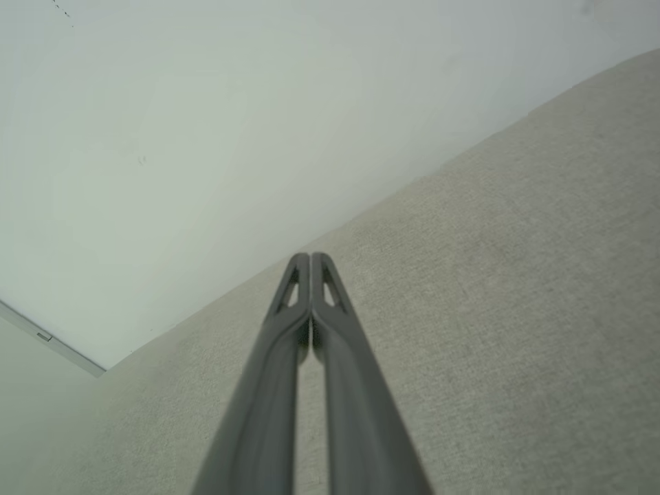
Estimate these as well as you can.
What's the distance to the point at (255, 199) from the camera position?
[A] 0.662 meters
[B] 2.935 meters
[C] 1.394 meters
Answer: A
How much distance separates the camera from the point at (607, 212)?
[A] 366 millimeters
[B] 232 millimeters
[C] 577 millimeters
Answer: B
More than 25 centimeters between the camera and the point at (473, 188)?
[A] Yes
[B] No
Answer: A
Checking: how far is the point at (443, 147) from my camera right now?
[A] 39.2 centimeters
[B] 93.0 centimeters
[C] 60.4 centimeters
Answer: C
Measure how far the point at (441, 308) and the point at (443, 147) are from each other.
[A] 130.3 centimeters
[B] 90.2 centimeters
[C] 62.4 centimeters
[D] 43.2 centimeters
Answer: D
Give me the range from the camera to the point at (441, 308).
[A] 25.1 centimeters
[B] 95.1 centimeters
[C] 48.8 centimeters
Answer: A
